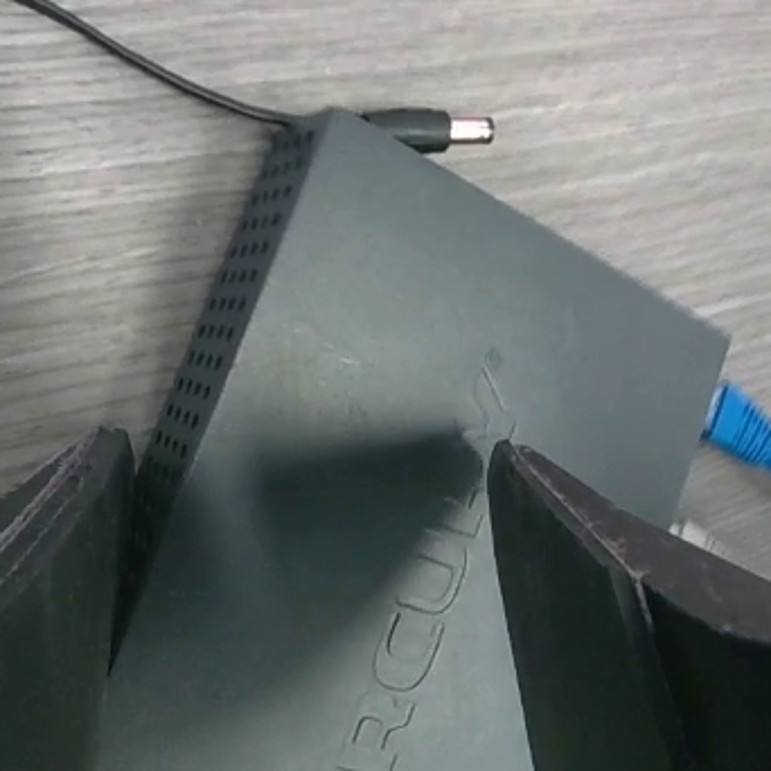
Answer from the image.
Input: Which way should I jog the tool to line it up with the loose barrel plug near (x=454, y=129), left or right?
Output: right
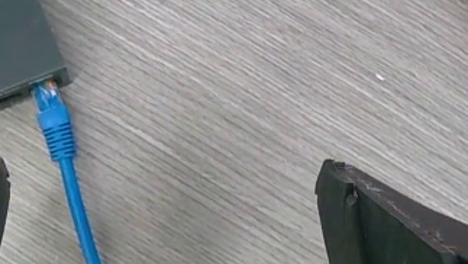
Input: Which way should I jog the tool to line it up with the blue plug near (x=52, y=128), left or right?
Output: left
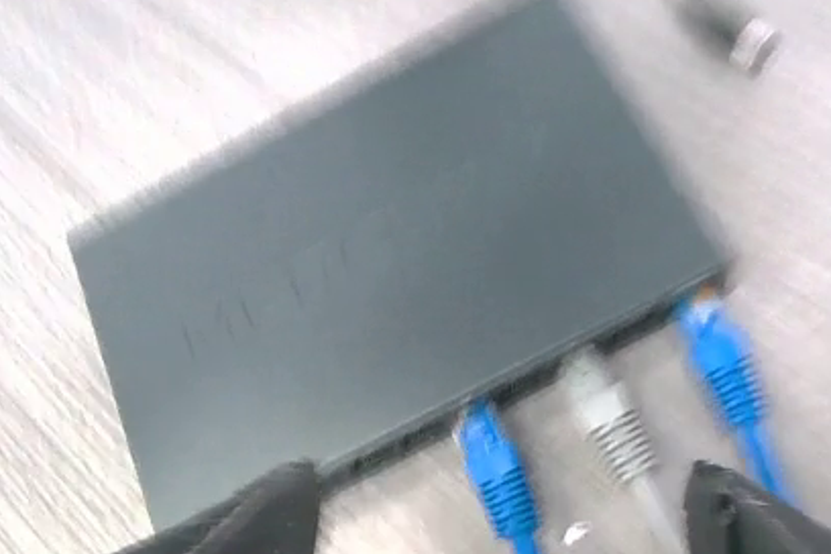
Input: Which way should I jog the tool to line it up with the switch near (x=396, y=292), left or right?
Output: left
